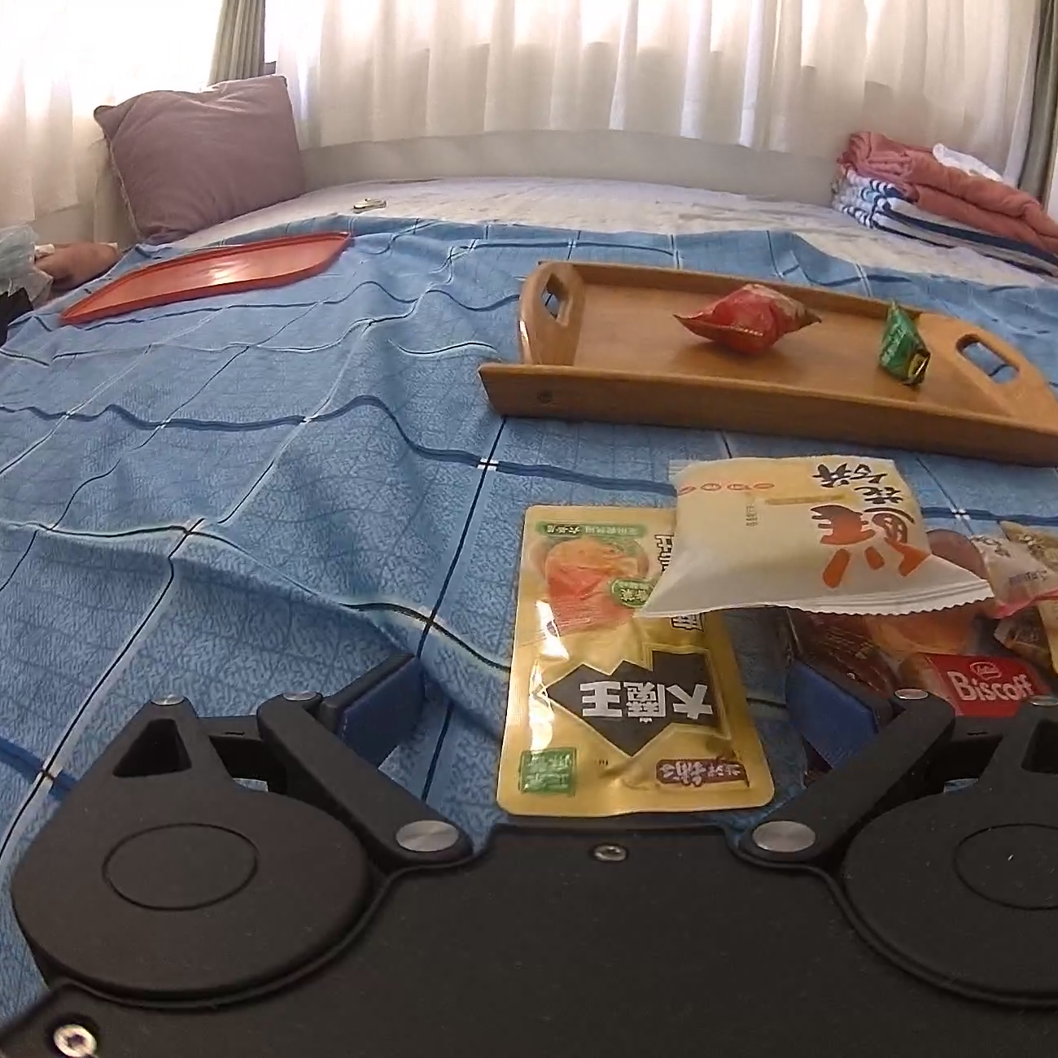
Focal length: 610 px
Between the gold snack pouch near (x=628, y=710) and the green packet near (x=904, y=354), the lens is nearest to the gold snack pouch.
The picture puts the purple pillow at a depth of 95.7 centimetres.
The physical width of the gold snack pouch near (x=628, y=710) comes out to 6.2 centimetres.
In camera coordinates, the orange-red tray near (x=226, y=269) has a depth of 57.9 centimetres.
